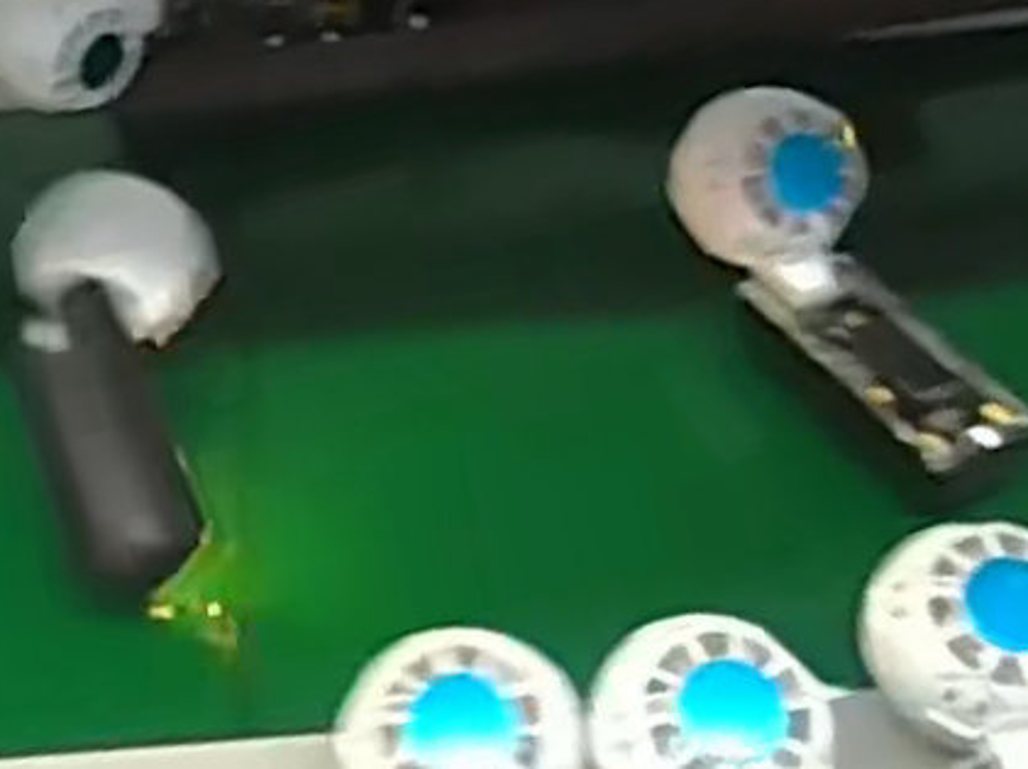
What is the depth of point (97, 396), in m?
0.558
